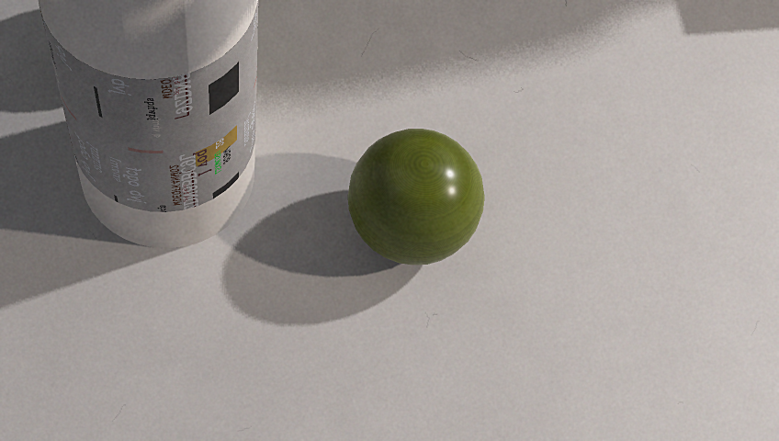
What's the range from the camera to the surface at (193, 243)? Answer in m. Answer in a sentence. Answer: The photo places the surface at (193, 243) at a depth of 0.642 metres.
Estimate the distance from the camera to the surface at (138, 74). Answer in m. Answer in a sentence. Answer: The surface at (138, 74) has a depth from the camera of 0.500 metres.
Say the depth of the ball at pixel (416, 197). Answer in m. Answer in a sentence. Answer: The range from the camera to the ball at pixel (416, 197) is 0.597 metres.
